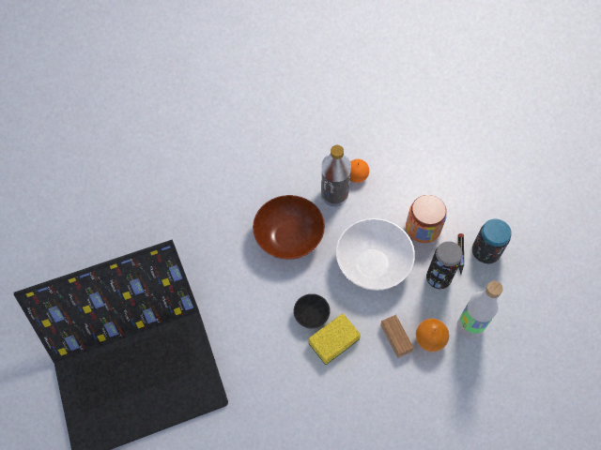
> the depth at the sponge seen at (334, 338)? No need to be exact.
1.4 m
> Range to the bottle seen at (480, 311)? No need to be exact.
1.3 m
> what's the real distance the spot at (421, 230) to the spot at (406, 343)
No need to be exact.
0.3 m
> Estimate how far from the lens the spot at (468, 237) is. No need to be exact.
1.6 m
> How long would a straight line from the sponge seen at (334, 338) to the bottle seen at (480, 311) be? No need to be exact.
0.3 m
> Quick one: depth of the jar seen at (491, 241)? No need to be exact.
1.5 m
